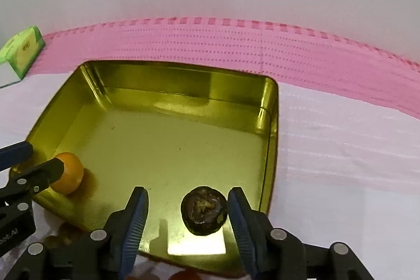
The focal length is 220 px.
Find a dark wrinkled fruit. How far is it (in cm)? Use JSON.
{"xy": [204, 210], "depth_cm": 16.0}
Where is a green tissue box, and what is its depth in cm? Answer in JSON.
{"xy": [17, 54], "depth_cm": 32.6}
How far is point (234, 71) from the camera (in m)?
0.20
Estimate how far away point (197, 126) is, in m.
0.23
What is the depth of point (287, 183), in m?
0.19
